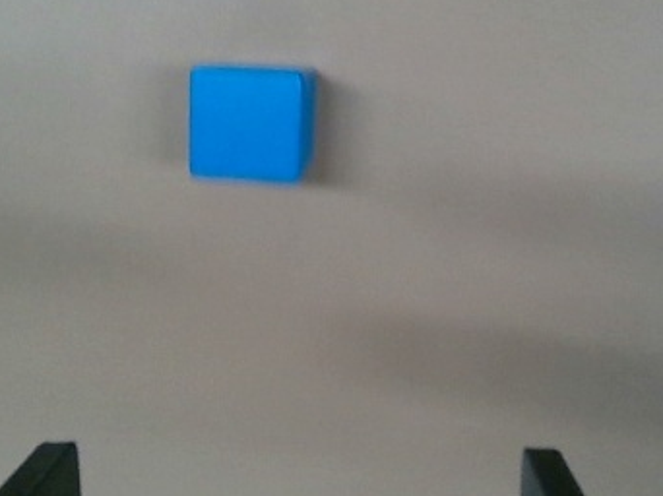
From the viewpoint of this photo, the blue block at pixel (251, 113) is 32.4 cm away.
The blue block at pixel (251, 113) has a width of 5.3 cm.
